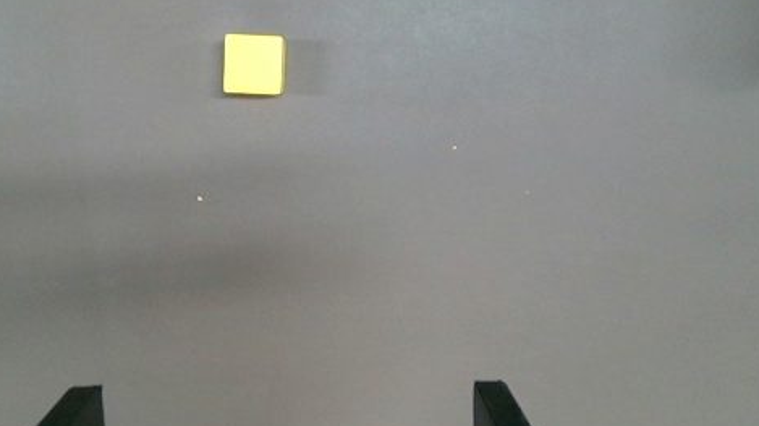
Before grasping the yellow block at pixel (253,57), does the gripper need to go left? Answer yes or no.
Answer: yes
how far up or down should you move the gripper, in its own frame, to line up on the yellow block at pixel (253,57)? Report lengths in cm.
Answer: 10.8 centimetres up
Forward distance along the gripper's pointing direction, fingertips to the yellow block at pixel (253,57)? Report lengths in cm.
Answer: 37.9 centimetres
